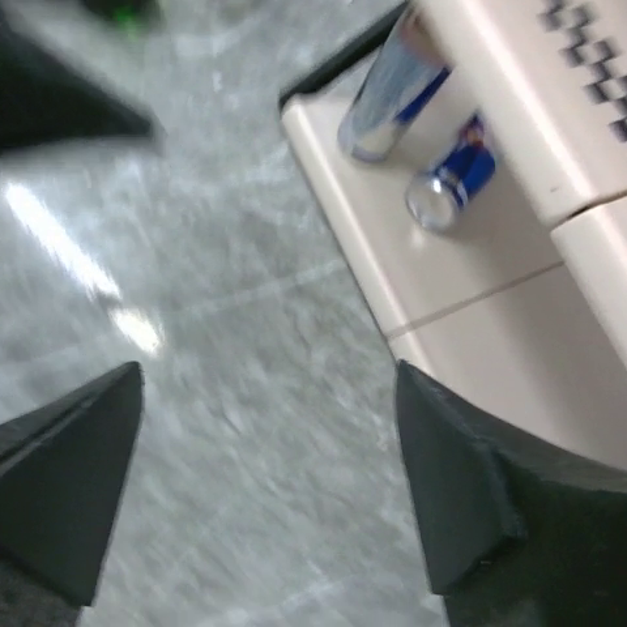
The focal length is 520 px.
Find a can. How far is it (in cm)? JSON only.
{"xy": [440, 192], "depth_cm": 43.4}
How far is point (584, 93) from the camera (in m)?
0.255
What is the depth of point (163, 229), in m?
0.429
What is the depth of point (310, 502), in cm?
39.0
